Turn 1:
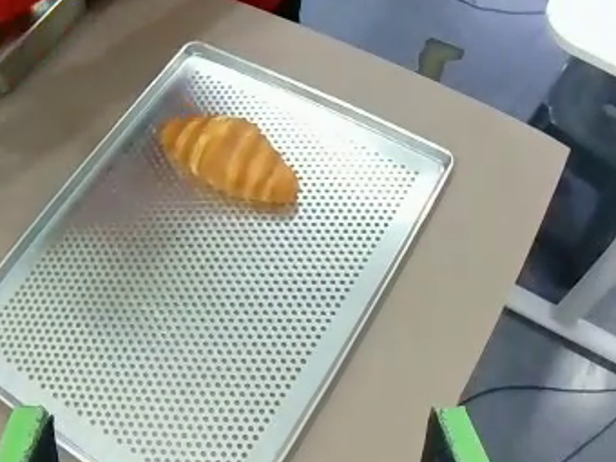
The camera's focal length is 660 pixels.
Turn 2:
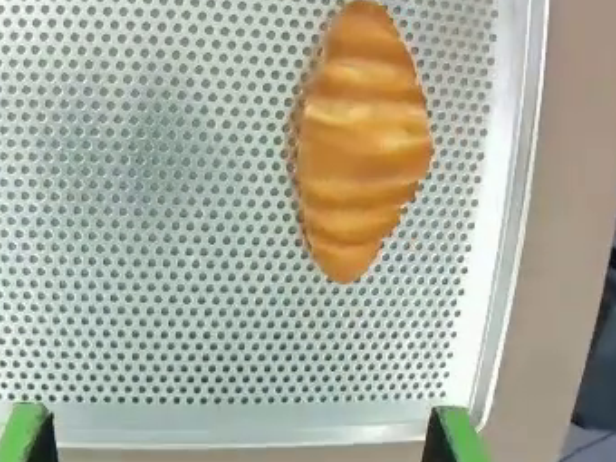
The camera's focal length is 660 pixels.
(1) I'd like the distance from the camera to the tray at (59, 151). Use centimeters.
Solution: Depth: 33 cm.
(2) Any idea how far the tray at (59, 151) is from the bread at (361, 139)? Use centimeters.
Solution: I'd say 15 cm.
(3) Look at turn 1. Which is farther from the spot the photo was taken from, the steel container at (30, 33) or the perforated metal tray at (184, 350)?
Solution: The steel container, by depth.
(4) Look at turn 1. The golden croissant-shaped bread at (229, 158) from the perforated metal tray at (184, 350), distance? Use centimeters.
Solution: Just about 17 cm.
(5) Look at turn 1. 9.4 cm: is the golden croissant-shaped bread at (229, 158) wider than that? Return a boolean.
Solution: False
